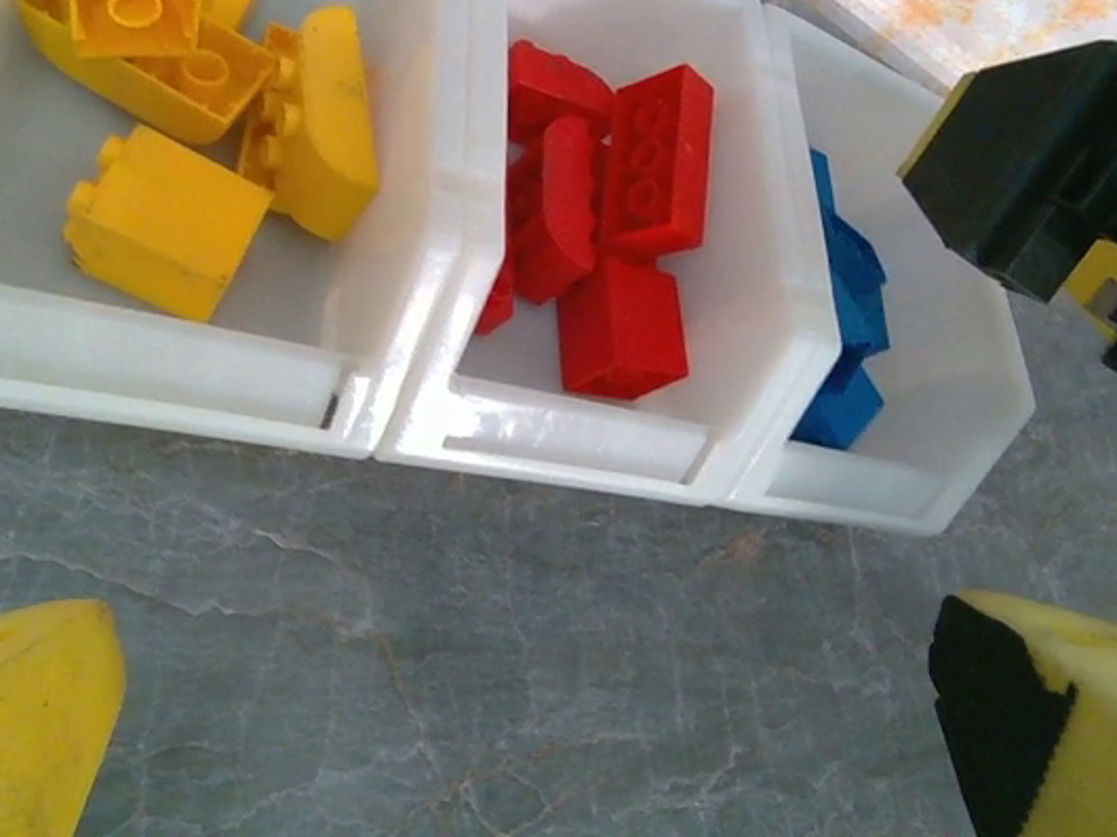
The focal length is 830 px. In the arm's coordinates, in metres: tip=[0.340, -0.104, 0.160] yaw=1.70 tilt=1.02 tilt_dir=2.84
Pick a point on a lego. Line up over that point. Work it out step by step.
Lego: at (167, 220)
Going straight down, the gripper lands at: (205, 683)
Gap right in the image ≈ -0.033 m
Gap up in the image ≈ 0.107 m
Image right, in the arm's axes = (cos(yaw), sin(yaw)) = (cos(1.70), sin(1.70)) = (-0.129, 0.992)
Image up, in the arm's axes = (-sin(yaw), cos(yaw)) = (-0.992, -0.129)
Move = gap right × image right + gap up × image up = -0.033 × (-0.129, 0.992) + 0.107 × (-0.992, -0.129) = (-0.102, -0.047) m
Target = tip + move = (0.340, -0.104) + (-0.102, -0.047) = (0.238, -0.151) m
Distance to move = √((-0.102)² + (-0.047)²) = 0.112 m
Lined up to begin with (within 0.02 m)? 0.112 ≥ 0.02, so no
